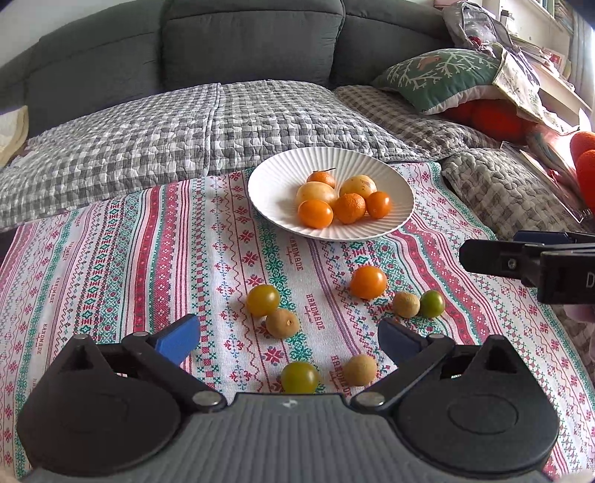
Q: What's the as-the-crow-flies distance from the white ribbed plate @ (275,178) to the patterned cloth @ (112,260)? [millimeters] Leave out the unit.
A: 244
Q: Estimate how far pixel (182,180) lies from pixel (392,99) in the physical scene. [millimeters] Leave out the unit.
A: 622
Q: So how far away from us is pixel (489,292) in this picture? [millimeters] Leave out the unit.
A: 262
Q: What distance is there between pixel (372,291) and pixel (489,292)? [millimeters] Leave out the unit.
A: 155
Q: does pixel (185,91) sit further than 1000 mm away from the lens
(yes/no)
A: No
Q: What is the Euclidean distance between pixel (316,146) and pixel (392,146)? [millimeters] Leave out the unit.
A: 137
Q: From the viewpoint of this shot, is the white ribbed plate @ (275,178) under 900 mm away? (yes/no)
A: Yes
